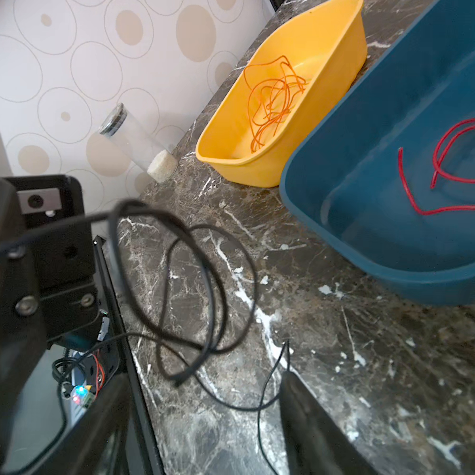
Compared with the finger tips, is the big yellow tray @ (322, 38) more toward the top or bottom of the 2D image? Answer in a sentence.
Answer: The big yellow tray @ (322, 38) is closer to the top edge than the finger tips.
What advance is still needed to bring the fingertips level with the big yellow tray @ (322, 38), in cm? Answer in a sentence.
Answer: Only counting the approach direction, the big yellow tray @ (322, 38) is forward of the fingertip plane by 38.8 centimetres.
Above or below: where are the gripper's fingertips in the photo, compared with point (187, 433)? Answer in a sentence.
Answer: In the photo, the gripper's fingertips are above point (187, 433).
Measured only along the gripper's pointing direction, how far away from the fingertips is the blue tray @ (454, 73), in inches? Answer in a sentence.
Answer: The remaining forward travel before the fingers are even with the blue tray @ (454, 73) is 8.4 inches.
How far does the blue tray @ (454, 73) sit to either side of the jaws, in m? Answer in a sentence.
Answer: The lateral shift required before the jaws line up with the blue tray @ (454, 73) is 0.231 metres right.
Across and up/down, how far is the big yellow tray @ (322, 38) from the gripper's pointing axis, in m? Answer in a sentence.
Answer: Aligning the claw with the big yellow tray @ (322, 38) in the gripper's own frame takes 0.170 metres right and 0.151 metres up.
